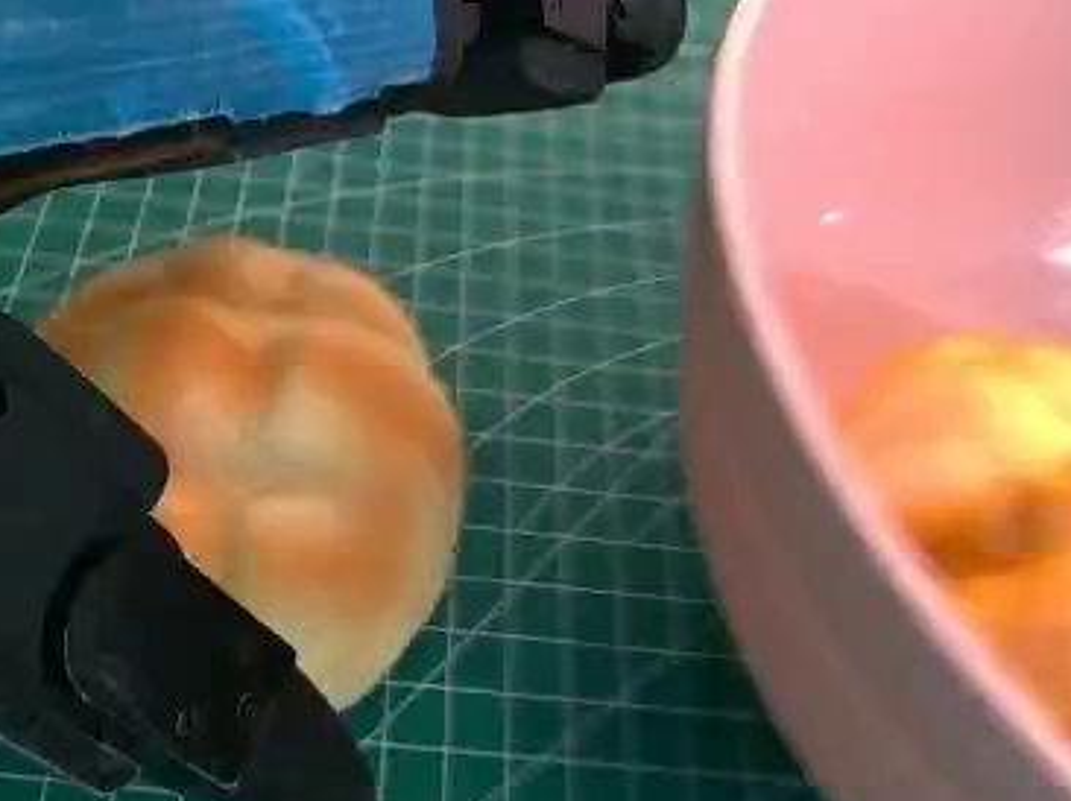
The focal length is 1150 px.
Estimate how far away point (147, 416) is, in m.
0.155
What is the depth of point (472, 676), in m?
0.185
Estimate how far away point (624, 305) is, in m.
0.243
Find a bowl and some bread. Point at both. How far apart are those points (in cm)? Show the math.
Bowl: at (1034, 95), depth ≈ 21.1 cm
Bread: at (291, 401), depth ≈ 15.7 cm
Difference across the image ≈ 14.0 cm
Depth difference = 21.1 − 15.7 = 5.4 cm
Distance = √(difference across the image² + depth difference²) = √(14.0² + 5.4²) = 15.0 cm
